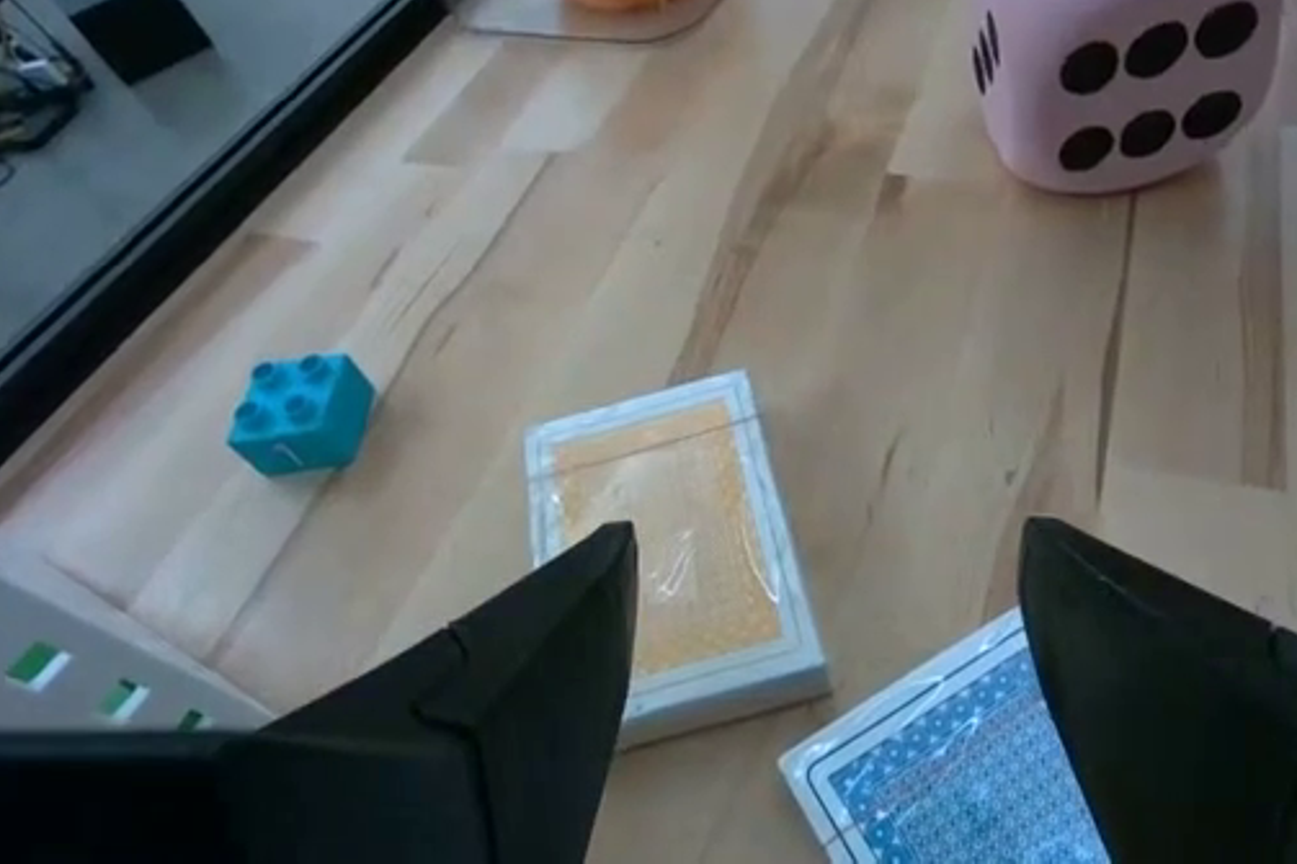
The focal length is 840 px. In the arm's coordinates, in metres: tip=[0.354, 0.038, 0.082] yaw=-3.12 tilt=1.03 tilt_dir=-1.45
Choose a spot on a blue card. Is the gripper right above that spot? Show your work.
Blue card: pixel (957, 762)
Spot straight below the gripper: (870, 740)
Gap right in the image ≈ 0.017 m
Gap up in the image ≈ -0.004 m
Image right, in the arm's axes = (cos(yaw), sin(yaw)) = (cos(-3.12), sin(-3.12)) = (-1.000, -0.022)
Image up, in the arm's axes = (-sin(yaw), cos(yaw)) = (0.022, -1.000)
Move = gap right × image right + gap up × image up = 0.017 × (-1.000, -0.022) + (-0.004) × (0.022, -1.000) = (-0.017, 0.004) m
Target = tip + move = (0.354, 0.038) + (-0.017, 0.004) = (0.337, 0.042) m
Length of the move = √((-0.017)² + 0.004²) = 0.017 m
Lined up (within 0.02 m)? 0.017 < 0.02, so yes
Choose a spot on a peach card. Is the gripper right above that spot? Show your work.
Peach card: pixel (676, 555)
Spot straight below the gripper: (870, 740)
Gap right in the image ≈ -0.044 m
Gap up in the image ≈ 0.046 m
Image right, in the arm's axes = (cos(yaw), sin(yaw)) = (cos(-3.12), sin(-3.12)) = (-1.000, -0.022)
Image up, in the arm's axes = (-sin(yaw), cos(yaw)) = (0.022, -1.000)
Move = gap right × image right + gap up × image up = -0.044 × (-1.000, -0.022) + 0.046 × (0.022, -1.000) = (0.045, -0.045) m
Target = tip + move = (0.354, 0.038) + (0.045, -0.045) = (0.399, -0.007) m
Length of the move = √(0.045² + (-0.045)²) = 0.064 m
Lined up (within 0.02 m)? 0.064 ≥ 0.02, so no
